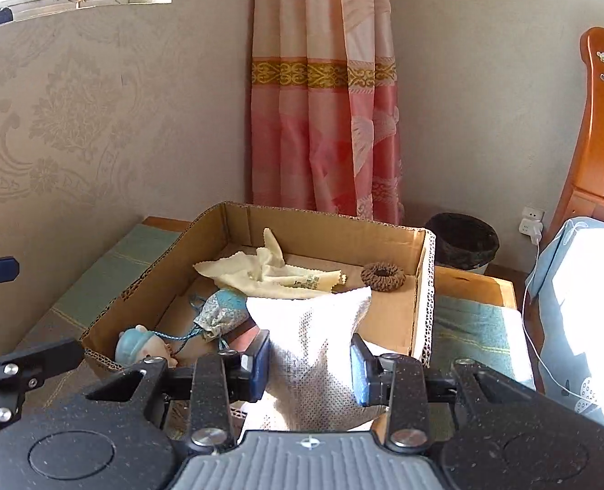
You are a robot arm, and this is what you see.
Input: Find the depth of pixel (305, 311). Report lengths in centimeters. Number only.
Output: 14.7
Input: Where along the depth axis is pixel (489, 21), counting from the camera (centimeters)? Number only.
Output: 74.6
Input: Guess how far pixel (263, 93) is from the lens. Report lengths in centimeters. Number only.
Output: 72.6
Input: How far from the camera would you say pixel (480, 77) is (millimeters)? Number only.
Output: 858
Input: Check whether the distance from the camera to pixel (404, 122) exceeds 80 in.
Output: No.
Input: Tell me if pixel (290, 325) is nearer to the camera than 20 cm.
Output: Yes.
